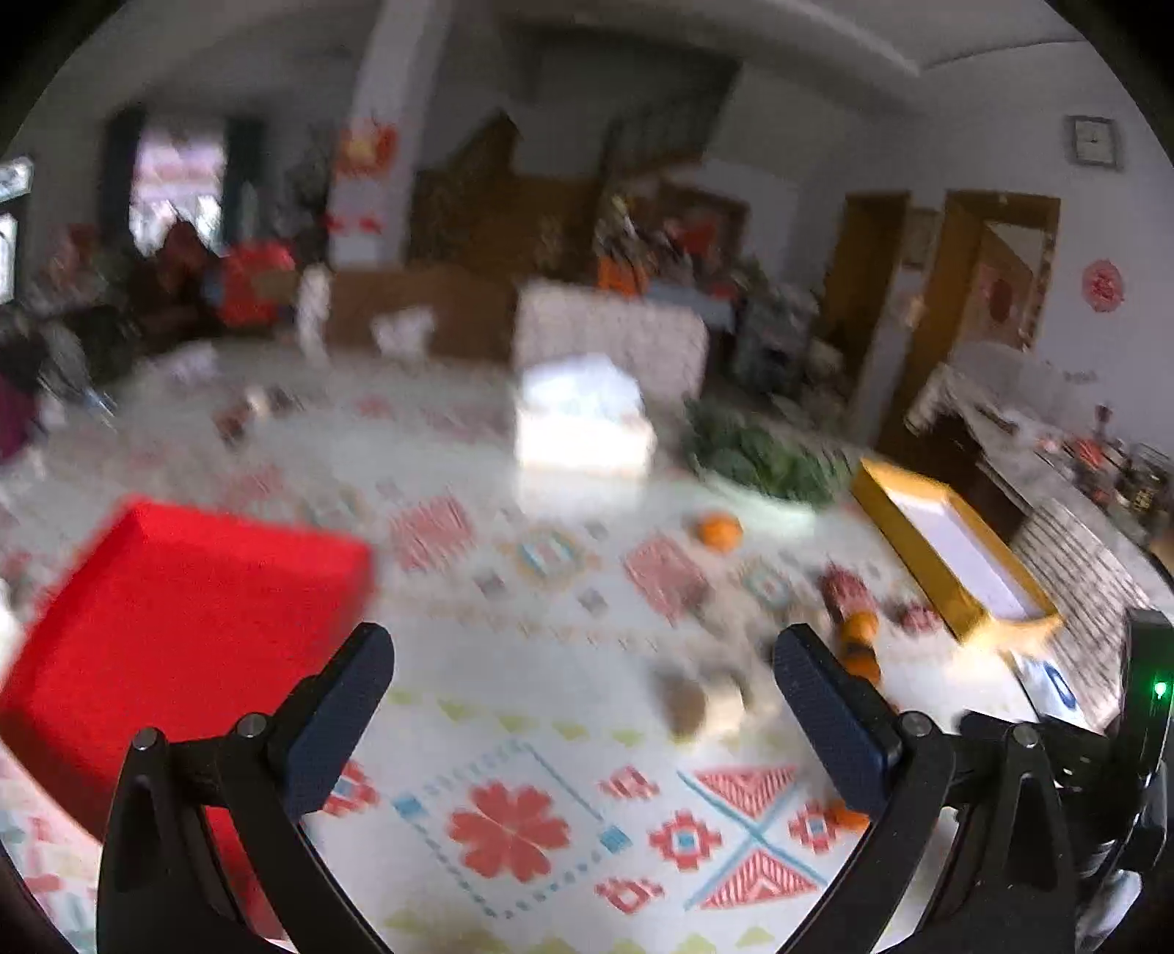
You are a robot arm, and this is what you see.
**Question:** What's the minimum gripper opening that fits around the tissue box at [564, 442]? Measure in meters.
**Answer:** 0.054 m

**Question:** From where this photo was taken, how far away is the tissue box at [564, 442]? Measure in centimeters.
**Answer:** 42.1 cm

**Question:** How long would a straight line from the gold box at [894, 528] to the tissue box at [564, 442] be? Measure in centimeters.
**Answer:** 39.4 cm

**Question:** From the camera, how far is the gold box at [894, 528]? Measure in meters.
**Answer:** 0.440 m

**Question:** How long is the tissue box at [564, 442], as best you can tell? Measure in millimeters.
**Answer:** 139 mm

